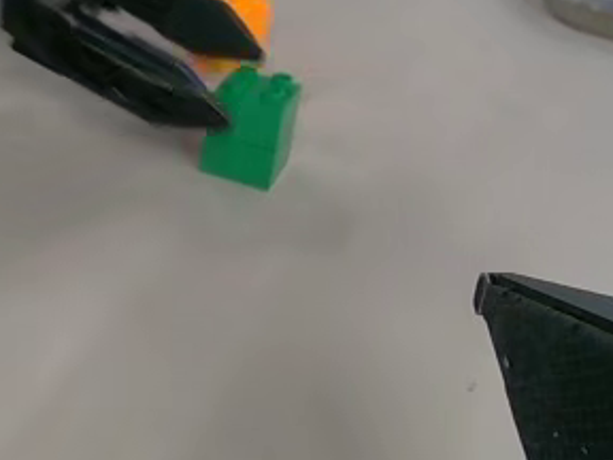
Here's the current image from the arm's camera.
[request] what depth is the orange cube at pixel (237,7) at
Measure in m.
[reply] It's about 0.440 m away.
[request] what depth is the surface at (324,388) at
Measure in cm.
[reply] 26.3 cm or so.
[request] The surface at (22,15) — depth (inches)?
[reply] Around 12.4 in.
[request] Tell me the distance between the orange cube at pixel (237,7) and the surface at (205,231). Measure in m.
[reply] They're about 0.165 m apart.
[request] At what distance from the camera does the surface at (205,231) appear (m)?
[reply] The depth is 0.323 m.
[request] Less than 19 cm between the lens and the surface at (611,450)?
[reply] Yes
